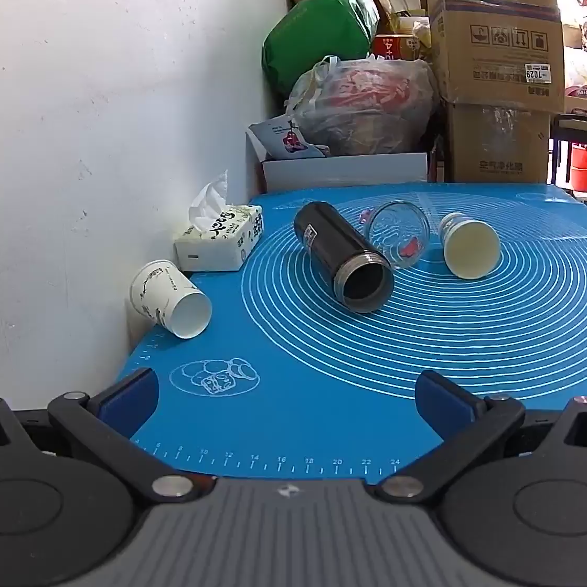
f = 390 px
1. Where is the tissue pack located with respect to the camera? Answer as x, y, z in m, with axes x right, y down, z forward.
(-0.088, -0.046, 0.482)
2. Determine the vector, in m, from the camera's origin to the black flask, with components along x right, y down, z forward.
(0.049, -0.013, 0.360)
